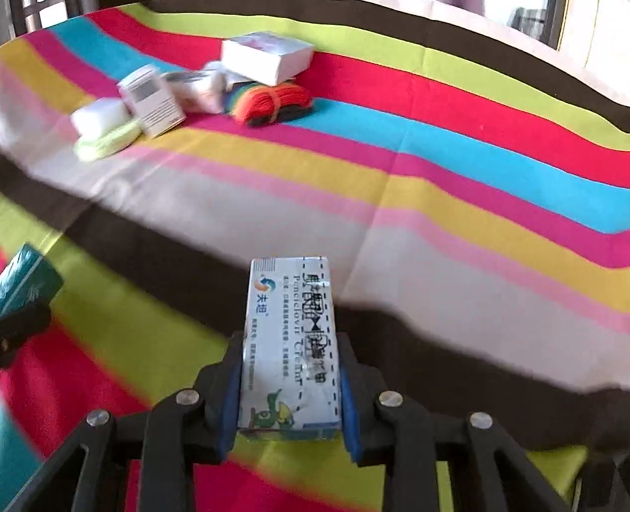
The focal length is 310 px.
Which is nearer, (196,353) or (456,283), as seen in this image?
(196,353)

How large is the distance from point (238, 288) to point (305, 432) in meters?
0.088

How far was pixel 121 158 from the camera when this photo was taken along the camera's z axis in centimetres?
24.8

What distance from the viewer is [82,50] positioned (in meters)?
0.265

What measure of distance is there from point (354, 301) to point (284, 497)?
3.91 inches

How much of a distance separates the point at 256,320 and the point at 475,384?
0.357ft

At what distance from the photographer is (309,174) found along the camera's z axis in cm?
23.0

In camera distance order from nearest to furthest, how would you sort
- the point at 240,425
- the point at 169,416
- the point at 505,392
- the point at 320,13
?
1. the point at 169,416
2. the point at 240,425
3. the point at 505,392
4. the point at 320,13

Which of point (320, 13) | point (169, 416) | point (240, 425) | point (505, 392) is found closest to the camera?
point (169, 416)

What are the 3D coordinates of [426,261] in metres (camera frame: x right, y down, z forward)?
(0.067, 0.003, 0.177)

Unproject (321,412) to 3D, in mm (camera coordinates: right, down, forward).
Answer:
(3, 49, 89)

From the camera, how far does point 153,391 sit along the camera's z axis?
0.381 ft

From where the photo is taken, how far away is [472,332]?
14.6 cm

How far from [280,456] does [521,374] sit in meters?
0.129

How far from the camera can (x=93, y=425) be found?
0.055 meters

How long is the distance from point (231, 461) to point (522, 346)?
0.159 m

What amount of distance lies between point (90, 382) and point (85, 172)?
22.3 centimetres

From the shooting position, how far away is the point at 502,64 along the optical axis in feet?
0.842

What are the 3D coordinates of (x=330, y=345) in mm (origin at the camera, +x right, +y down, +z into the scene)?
(6, 32, 106)

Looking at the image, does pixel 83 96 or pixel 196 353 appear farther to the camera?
pixel 83 96

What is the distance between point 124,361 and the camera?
0.124 meters

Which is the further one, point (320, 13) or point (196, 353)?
point (320, 13)

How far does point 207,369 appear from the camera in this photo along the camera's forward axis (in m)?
0.091
